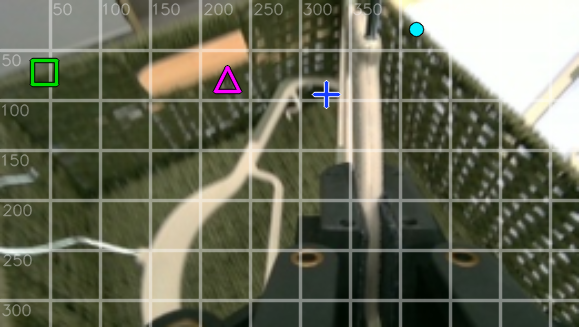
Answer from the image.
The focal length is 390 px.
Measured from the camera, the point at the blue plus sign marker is 371 millimeters away.
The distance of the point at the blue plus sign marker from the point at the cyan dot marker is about 138 millimeters.
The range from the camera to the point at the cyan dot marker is 241 millimeters.
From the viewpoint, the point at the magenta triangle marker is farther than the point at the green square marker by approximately 66 millimeters.
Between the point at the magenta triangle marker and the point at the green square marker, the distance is 121 millimeters.
